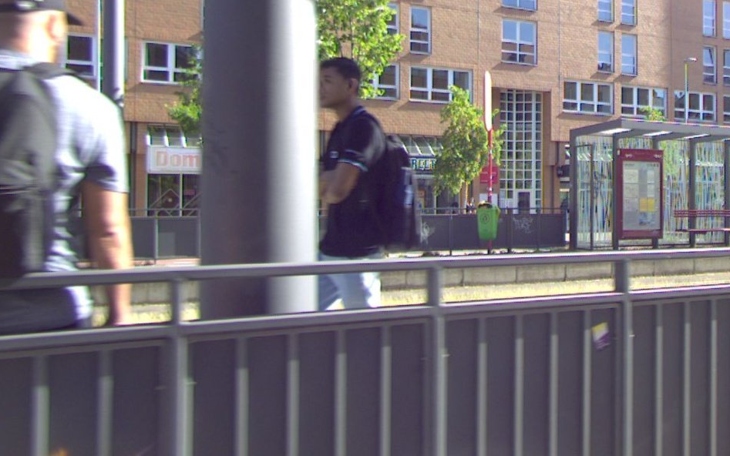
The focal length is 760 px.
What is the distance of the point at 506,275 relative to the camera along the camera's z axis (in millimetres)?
12626

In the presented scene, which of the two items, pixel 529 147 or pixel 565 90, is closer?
pixel 529 147

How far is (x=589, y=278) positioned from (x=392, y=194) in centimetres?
923

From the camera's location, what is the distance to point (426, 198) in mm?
3448

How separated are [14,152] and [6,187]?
0.07 meters

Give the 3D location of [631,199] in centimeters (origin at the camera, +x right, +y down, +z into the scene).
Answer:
(627, -62, 1713)

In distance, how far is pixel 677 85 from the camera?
1650 inches

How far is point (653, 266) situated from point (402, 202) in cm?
1153

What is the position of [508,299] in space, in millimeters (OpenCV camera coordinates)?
(1803, 868, 9433)

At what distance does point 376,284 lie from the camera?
3372 mm

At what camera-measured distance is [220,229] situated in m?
2.27

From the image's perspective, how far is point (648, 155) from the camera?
56.2ft

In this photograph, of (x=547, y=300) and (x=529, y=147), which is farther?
(x=529, y=147)

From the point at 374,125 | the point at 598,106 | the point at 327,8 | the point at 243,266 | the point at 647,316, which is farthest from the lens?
the point at 598,106

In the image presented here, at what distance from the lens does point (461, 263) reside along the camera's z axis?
2.22 m

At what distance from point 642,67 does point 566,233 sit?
2777 centimetres

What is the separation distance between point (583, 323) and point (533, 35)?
32938mm

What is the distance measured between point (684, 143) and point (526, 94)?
2429 centimetres

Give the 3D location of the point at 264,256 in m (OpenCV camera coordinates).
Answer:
(-0.27, 0.07, 2.25)

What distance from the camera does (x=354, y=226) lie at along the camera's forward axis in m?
3.36

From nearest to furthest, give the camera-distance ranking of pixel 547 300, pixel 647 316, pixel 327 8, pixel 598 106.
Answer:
1. pixel 647 316
2. pixel 547 300
3. pixel 327 8
4. pixel 598 106

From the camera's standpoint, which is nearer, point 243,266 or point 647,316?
point 243,266

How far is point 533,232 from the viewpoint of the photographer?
1669 cm
